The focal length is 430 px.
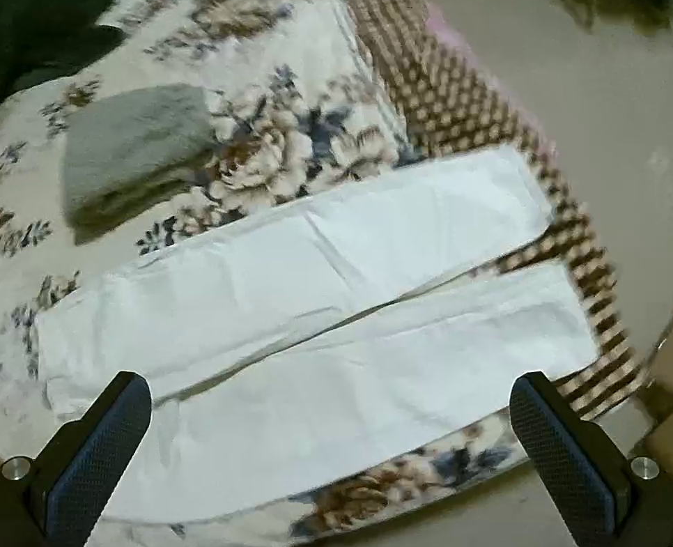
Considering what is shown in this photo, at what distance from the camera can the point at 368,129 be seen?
62.2cm

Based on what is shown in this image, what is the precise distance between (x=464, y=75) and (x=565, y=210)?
0.29 metres

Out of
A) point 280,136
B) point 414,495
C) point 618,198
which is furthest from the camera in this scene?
point 618,198

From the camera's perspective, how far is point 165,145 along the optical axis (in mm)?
588

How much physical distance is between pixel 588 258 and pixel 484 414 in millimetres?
257

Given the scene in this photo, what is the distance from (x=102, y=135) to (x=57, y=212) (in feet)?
0.68

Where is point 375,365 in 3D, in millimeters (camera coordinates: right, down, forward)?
(47, 113, 513)

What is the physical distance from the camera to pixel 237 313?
0.56 m

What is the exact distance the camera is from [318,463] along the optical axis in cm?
49.0

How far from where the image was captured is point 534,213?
53.2cm

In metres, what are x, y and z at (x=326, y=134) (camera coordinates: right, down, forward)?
(-0.015, -0.213, 0.631)

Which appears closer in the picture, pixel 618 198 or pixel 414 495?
pixel 414 495

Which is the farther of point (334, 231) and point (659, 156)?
point (659, 156)

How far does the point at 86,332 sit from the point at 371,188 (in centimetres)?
48.9

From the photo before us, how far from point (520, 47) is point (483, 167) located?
3.672 feet

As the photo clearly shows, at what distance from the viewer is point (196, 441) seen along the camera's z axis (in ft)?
1.72

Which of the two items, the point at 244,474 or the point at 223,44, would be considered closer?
the point at 244,474

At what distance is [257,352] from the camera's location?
1.770 feet

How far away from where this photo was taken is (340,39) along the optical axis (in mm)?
716

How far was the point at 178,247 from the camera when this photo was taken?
1.964 feet

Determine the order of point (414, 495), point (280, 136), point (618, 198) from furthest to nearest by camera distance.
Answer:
point (618, 198), point (280, 136), point (414, 495)

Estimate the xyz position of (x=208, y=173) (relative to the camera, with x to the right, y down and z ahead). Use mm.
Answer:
(-202, -158, 641)

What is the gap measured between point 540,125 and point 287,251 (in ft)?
3.39
